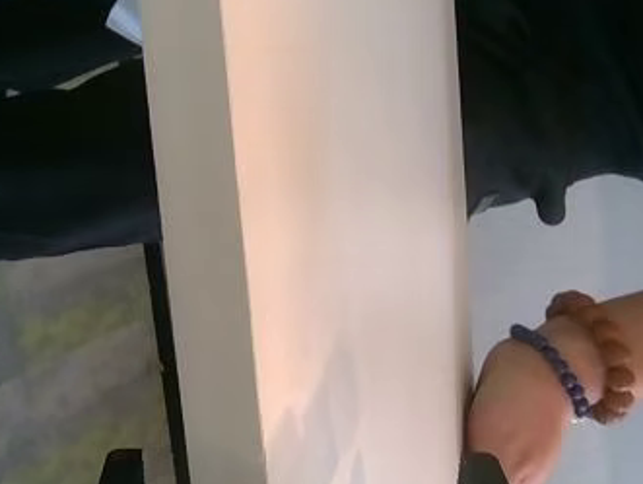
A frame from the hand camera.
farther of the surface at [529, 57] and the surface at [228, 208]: surface at [529, 57]
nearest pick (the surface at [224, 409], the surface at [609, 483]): surface at [224, 409]
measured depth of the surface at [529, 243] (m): 1.311
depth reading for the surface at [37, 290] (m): 1.252
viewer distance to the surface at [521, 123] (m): 0.560
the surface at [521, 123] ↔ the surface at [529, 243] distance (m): 0.782
